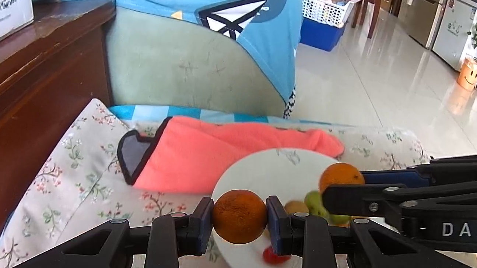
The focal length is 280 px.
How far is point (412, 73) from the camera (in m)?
1.74
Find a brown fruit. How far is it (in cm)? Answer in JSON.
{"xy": [240, 215], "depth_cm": 13.2}
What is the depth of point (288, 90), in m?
0.45
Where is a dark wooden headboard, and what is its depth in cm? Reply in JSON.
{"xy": [13, 101], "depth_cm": 21.0}
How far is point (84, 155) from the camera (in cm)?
31.4
